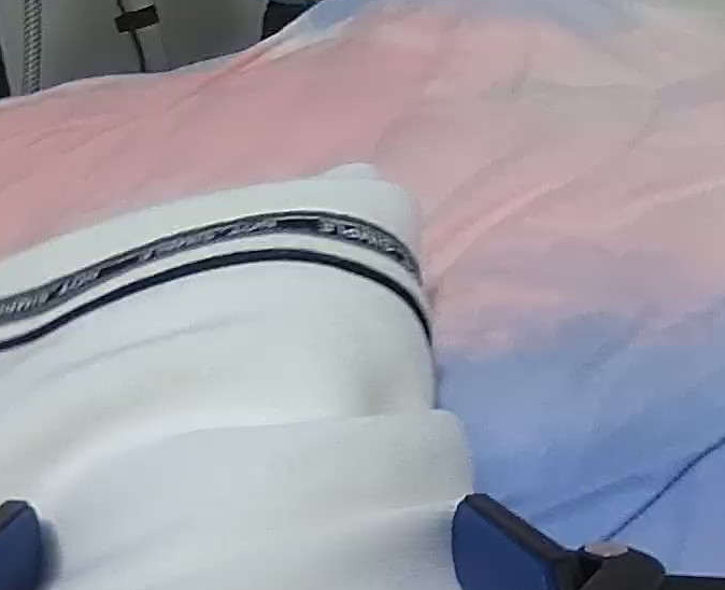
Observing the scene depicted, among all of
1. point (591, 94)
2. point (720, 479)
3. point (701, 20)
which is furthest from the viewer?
point (701, 20)

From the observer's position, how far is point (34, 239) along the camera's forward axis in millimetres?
402

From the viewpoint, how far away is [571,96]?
0.40 meters

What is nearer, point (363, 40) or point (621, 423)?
point (621, 423)

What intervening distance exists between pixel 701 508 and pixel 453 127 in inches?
9.65

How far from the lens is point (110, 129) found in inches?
19.31

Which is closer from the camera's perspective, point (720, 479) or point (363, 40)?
point (720, 479)

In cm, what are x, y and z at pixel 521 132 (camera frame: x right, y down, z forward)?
(7.7, -7.8, 37.7)

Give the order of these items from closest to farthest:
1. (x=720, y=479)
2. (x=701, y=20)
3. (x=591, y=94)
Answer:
(x=720, y=479) → (x=591, y=94) → (x=701, y=20)

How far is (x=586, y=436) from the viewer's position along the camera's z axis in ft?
0.74

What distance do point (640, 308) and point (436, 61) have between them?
23.7 cm

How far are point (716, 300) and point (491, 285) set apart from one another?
0.274 feet

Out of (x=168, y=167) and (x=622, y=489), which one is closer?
(x=622, y=489)

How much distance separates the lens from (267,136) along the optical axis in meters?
0.44

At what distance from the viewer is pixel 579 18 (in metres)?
0.47

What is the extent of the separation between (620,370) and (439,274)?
0.283 ft

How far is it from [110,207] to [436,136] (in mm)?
175

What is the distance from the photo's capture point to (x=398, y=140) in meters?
0.40

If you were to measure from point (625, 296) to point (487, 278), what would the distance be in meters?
0.05

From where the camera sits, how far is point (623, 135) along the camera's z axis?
364mm

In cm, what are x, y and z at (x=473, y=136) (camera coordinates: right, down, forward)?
(5.5, -7.7, 38.3)

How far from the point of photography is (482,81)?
427 millimetres

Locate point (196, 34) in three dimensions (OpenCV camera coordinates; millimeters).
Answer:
(-354, -577, 1679)
